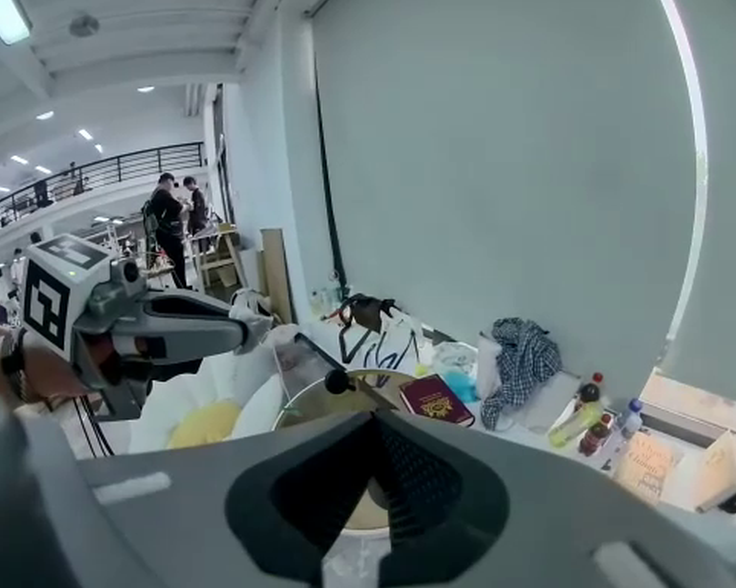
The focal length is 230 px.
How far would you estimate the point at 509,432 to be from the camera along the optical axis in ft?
2.061

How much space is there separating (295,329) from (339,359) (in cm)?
47.7

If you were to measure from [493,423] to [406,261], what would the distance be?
30.71 inches

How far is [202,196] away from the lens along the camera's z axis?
3331 millimetres

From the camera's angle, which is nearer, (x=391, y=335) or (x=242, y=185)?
(x=391, y=335)

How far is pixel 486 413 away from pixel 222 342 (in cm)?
77.7

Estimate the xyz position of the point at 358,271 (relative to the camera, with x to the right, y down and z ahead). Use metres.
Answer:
(-0.064, -0.147, 1.472)

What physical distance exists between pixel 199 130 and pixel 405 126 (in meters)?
7.295

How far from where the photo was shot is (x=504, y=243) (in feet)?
2.290

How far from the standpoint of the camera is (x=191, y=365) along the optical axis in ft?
0.568

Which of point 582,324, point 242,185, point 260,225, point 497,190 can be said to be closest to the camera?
point 582,324

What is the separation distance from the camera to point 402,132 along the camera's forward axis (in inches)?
35.15

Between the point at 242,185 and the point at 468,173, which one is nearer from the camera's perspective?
the point at 468,173

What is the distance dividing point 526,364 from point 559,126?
2.258 feet

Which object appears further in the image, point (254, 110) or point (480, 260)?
point (254, 110)

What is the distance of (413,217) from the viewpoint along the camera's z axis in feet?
3.265

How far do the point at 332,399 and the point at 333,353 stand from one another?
693 millimetres

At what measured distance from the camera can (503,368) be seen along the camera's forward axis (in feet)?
2.164

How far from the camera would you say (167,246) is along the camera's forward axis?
2.528 meters

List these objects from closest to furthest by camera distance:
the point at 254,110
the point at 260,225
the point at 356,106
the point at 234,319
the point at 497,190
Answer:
1. the point at 234,319
2. the point at 497,190
3. the point at 356,106
4. the point at 254,110
5. the point at 260,225

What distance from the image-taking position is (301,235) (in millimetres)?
1508

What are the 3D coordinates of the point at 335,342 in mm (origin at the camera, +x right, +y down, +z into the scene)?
(-209, 308, 1433)

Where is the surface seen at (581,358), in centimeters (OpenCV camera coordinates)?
(67.0, 19.8, 55.2)
